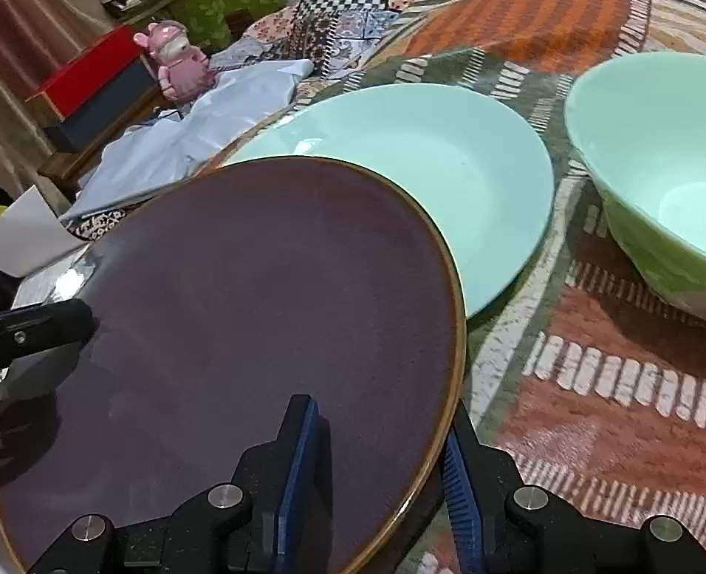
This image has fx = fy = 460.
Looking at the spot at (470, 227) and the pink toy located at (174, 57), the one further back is the pink toy located at (174, 57).
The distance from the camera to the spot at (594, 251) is 15.1 cm.
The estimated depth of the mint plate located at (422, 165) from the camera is 22.0 cm.
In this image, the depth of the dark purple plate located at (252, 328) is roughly 15.9 cm.
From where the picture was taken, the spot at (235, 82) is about 78.9 cm away.
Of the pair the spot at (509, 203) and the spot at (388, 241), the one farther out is the spot at (509, 203).
